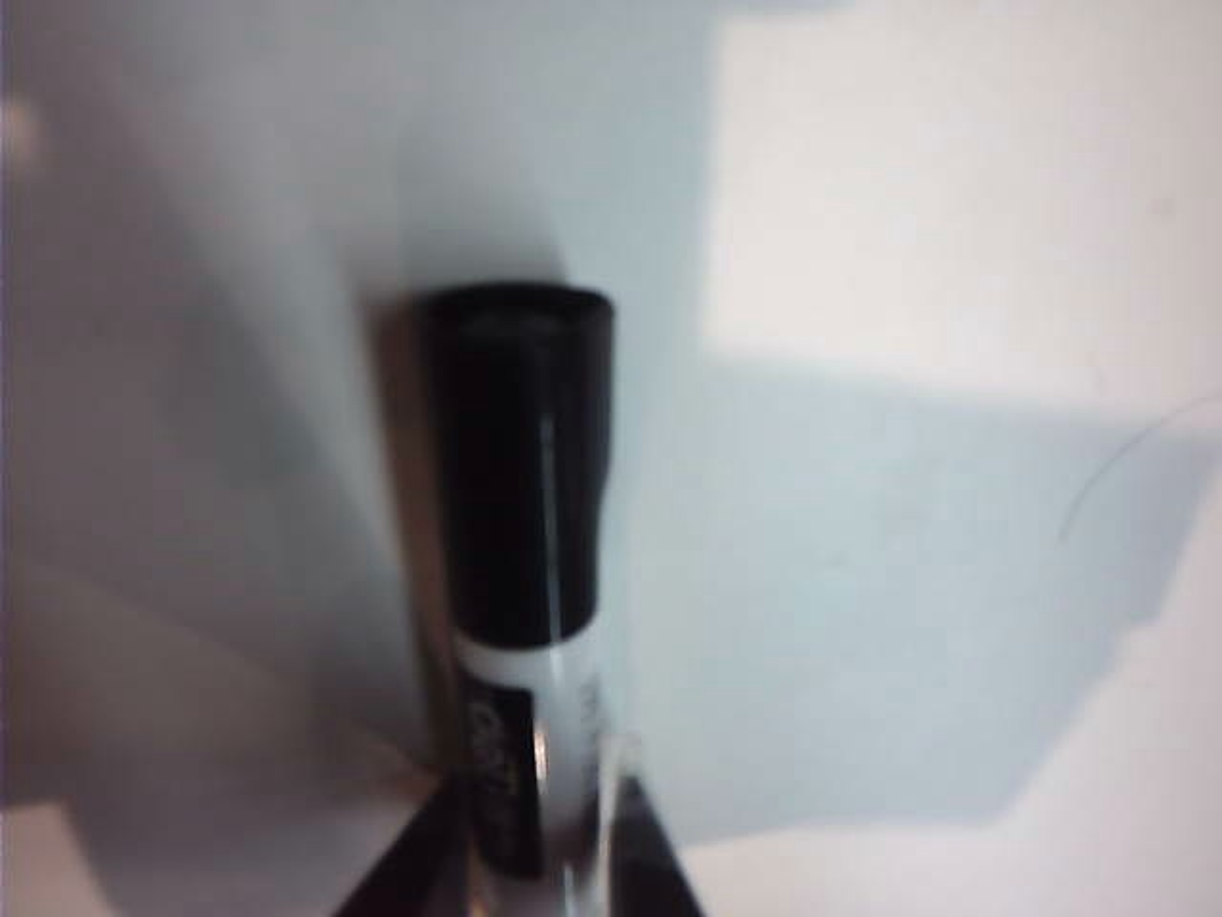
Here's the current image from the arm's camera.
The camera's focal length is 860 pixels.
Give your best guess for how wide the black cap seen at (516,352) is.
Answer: 0.015 metres
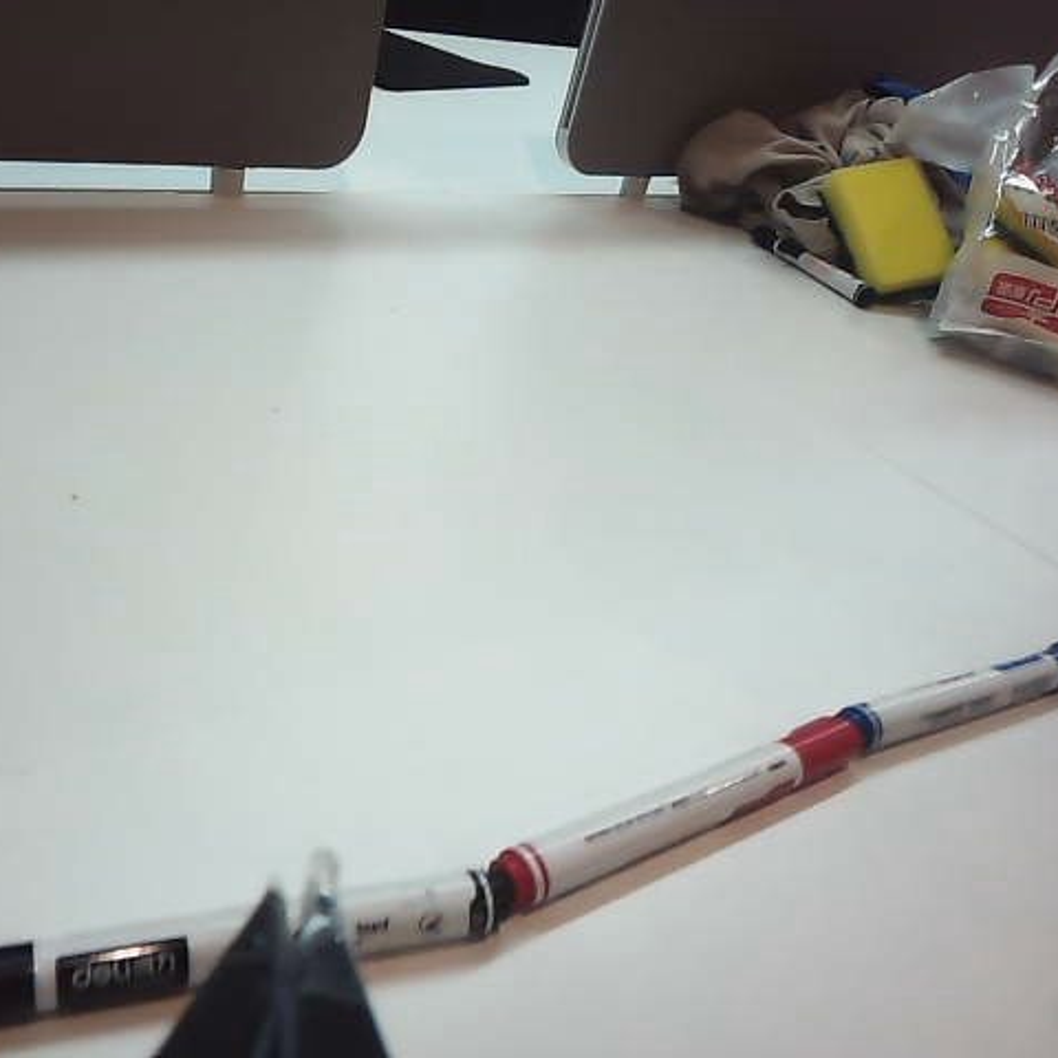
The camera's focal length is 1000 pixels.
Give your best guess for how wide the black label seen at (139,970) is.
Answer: 0.012 metres
